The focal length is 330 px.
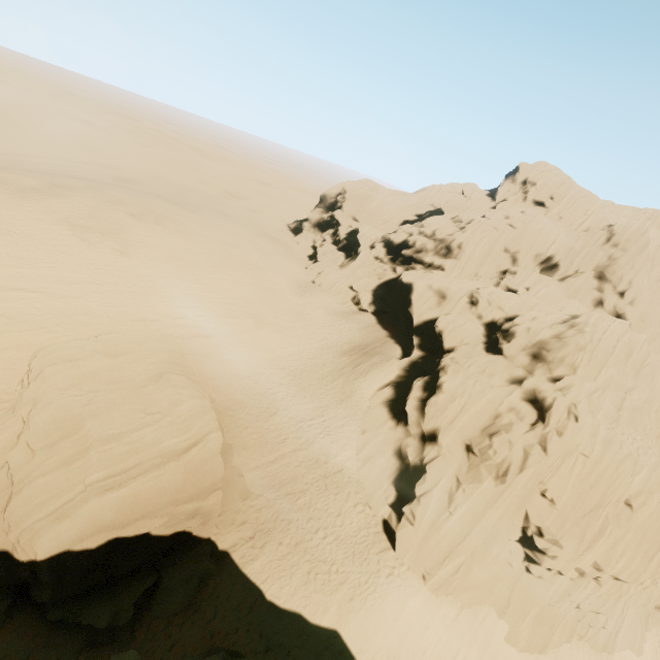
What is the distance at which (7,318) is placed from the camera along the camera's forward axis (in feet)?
59.1

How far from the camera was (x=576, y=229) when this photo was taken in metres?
43.1

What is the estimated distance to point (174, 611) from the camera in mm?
13289

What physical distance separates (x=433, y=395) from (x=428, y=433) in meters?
3.04

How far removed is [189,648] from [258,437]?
10228 mm

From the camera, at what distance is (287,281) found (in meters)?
43.1

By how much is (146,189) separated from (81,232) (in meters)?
42.4

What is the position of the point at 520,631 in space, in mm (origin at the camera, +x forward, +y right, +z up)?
(16844, 9711, -15396)

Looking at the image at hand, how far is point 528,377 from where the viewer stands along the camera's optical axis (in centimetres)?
2394

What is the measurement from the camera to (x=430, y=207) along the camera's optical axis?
60594 millimetres

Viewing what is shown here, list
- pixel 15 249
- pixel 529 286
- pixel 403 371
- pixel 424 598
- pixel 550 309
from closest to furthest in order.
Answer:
pixel 424 598
pixel 15 249
pixel 403 371
pixel 550 309
pixel 529 286

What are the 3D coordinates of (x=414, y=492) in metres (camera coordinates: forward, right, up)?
(19.34, 4.93, -9.52)

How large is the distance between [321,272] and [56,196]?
30995 mm

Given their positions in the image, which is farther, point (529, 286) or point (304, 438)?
point (529, 286)

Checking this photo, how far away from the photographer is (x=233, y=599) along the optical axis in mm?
14445

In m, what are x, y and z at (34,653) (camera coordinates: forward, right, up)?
(11.03, -9.88, -10.81)

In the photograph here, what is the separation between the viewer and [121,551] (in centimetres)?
1284

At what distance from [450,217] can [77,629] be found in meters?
51.3

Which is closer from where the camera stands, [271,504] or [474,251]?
[271,504]

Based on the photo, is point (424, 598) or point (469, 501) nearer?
point (424, 598)

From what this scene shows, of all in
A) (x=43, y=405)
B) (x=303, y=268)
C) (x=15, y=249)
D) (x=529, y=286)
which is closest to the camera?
(x=43, y=405)

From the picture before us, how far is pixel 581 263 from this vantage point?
39906 millimetres

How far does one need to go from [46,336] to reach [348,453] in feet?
63.3
